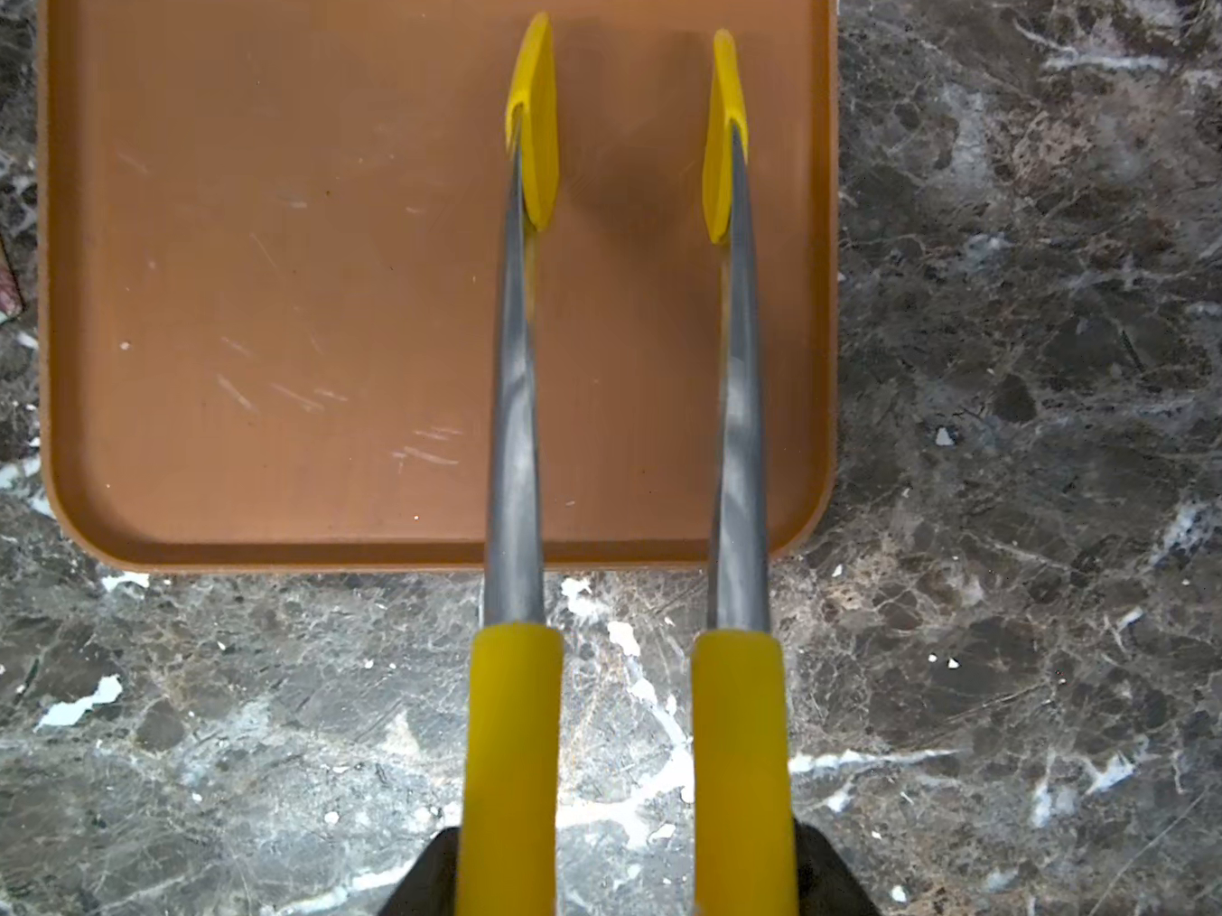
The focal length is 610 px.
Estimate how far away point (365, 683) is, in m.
0.221
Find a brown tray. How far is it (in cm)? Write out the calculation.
Position in the image: (276, 167)
Edge pixels: (41, 256), (835, 256)
Apparent span = 835 - 41 = 794 px
True span: about 27.7 cm
Depth = focal length * true span / apparent span = 610 * 27.7 / 794 = 21.3 cm
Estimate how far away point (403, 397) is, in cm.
21.8
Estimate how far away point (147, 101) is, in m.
0.214
